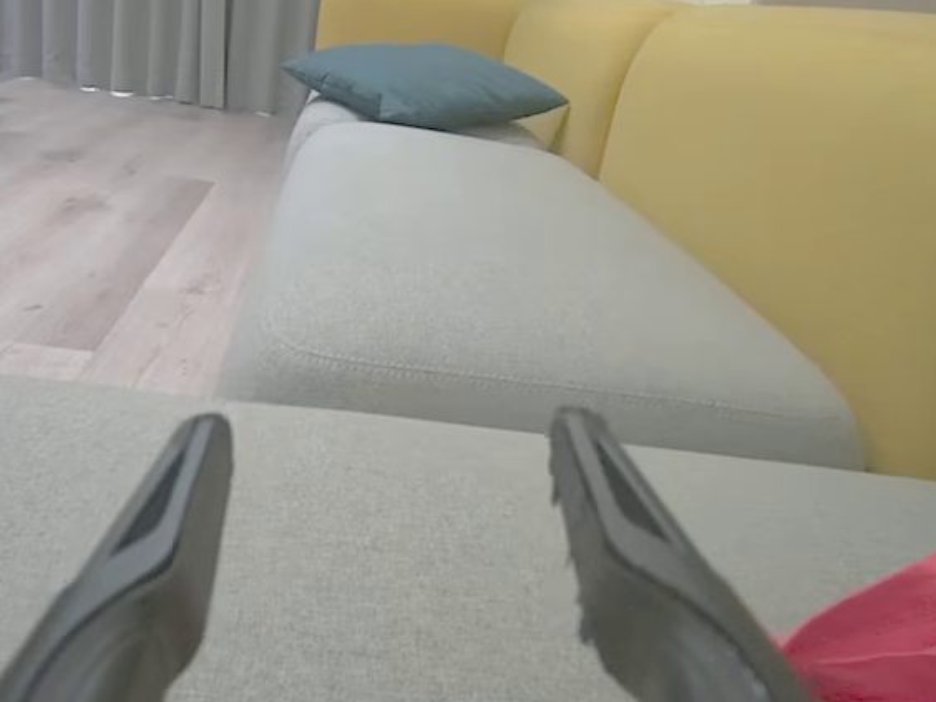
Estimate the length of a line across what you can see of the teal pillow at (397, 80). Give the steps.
Real size ≈ 65.0 cm
Opposite edges: (284, 64), (565, 105)
Size in the image = √((565 - 284)² + (105 - 64)²) = 284 px
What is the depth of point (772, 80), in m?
1.03
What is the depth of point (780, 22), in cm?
111.2
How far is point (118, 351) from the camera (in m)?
1.32
